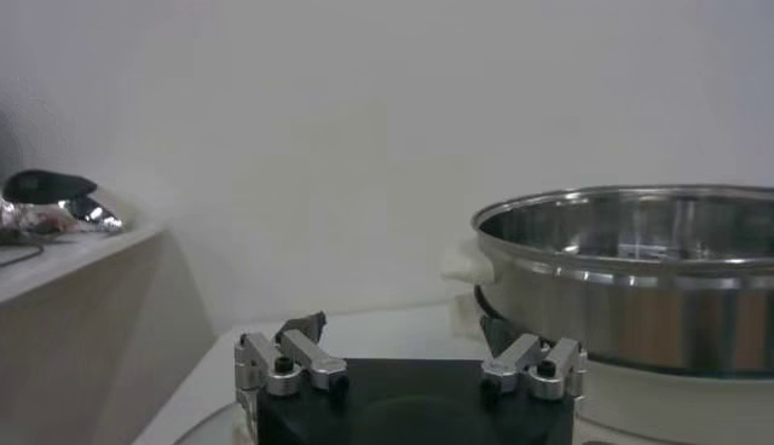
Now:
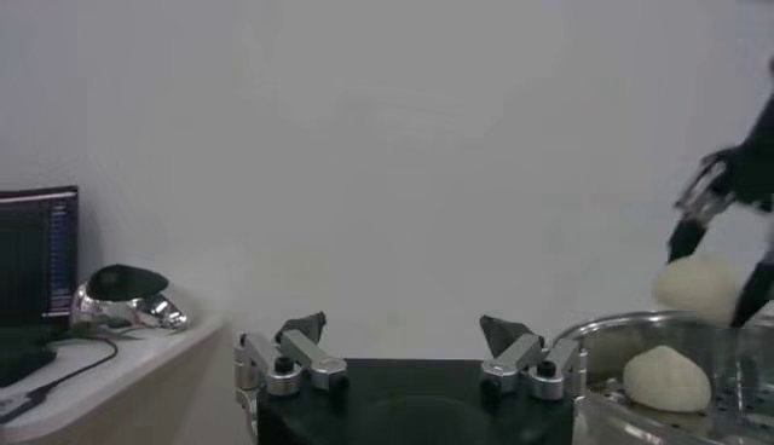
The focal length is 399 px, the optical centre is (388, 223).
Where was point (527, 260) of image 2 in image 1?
[465, 154]
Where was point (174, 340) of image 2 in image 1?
[109, 241]
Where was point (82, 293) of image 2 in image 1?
[1, 197]
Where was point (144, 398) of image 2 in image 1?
[91, 307]
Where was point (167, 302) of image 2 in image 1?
[101, 209]
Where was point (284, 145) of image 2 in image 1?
[210, 35]
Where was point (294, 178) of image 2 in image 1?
[224, 72]
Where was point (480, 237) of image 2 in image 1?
[419, 131]
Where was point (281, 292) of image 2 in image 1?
[220, 194]
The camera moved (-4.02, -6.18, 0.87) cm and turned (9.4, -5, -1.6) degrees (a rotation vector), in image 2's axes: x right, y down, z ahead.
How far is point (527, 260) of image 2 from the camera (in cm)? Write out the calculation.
Match in image 1: (465, 154)
Lens distortion: small
Without the rotation = (465, 154) rotated by (-9.4, 5, 1.6) degrees = (502, 222)
Parallax in y = 222 - 260 = -38 px
Pixels from centre = 222 - 223 = -1 px
Depth = (focal length × move down - pixels from centre × move ahead) / parallax = (399 × (-6.18) - (-1) × 0.87) / (-38) = (-2465.82 - (-0.87)) / (-38) = -2464.95 / (-38) = 64.9 cm
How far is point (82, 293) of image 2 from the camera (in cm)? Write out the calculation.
Match in image 1: (1, 197)
Lens distortion: small
Without the rotation = (1, 197) rotated by (-9.4, 5, 1.6) degrees = (63, 253)
Parallax in y = 253 - 293 = -40 px
Pixels from centre = 253 - 223 = 30 px
Depth = (focal length × move down - pixels from centre × move ahead) / parallax = (399 × (-6.18) - 30 × 0.87) / (-40) = (-2465.82 - 26.1) / (-40) = -2491.92 / (-40) = 62.3 cm
